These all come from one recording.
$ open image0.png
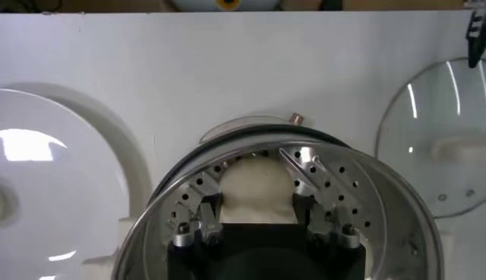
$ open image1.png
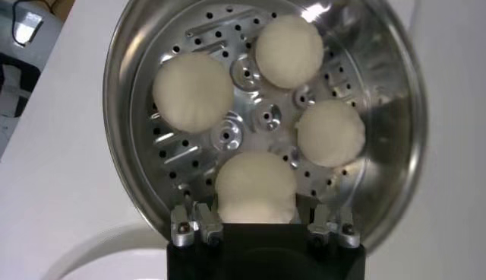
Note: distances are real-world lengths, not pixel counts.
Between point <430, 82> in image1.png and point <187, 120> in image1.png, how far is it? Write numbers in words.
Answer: forty-eight centimetres
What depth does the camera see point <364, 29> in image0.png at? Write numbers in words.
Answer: forty centimetres
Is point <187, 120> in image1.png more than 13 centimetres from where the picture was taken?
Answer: yes
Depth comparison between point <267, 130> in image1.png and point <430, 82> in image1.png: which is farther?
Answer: point <430, 82> in image1.png
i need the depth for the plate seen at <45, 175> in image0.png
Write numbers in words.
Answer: thirty-eight centimetres
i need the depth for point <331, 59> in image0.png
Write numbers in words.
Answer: forty centimetres
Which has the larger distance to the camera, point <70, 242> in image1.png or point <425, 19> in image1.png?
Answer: point <425, 19> in image1.png
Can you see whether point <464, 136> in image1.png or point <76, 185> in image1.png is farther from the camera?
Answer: point <464, 136> in image1.png
